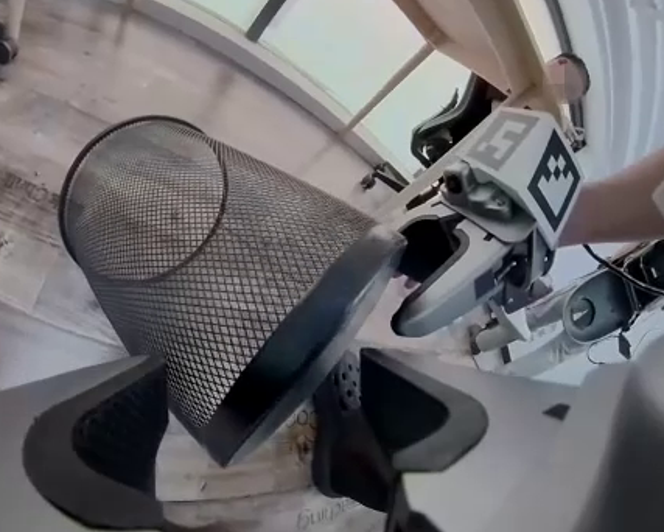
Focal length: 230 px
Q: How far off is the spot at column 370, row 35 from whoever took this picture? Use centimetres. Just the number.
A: 100.3
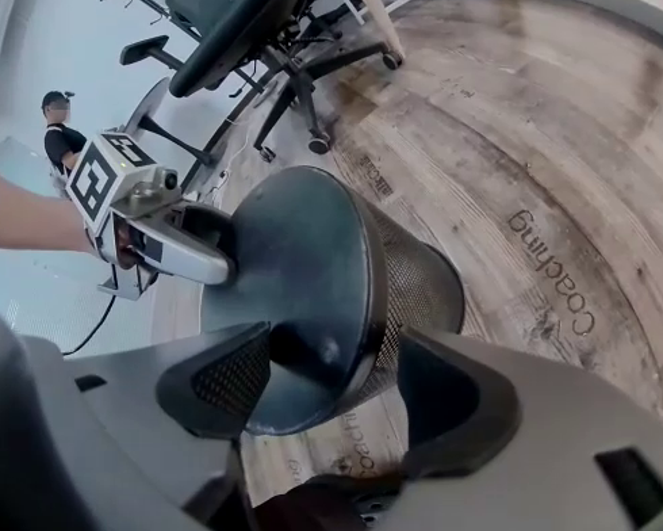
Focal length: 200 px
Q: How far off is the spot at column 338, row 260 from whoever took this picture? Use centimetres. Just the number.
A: 9.4
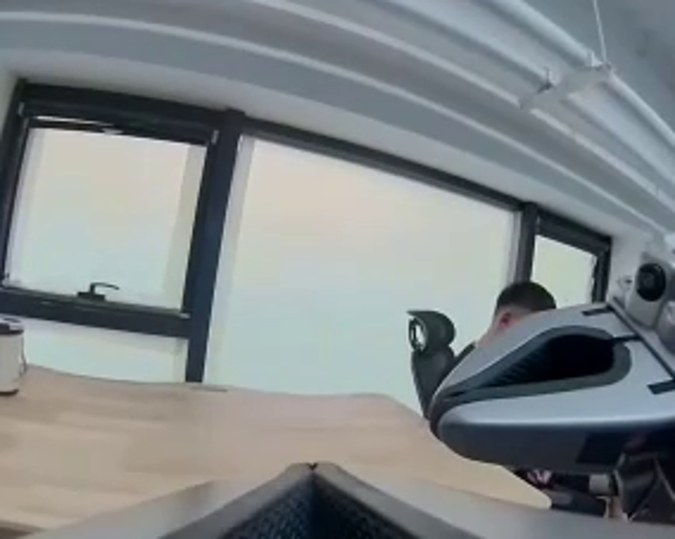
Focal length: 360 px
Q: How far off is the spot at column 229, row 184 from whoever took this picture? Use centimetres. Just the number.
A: 142.6
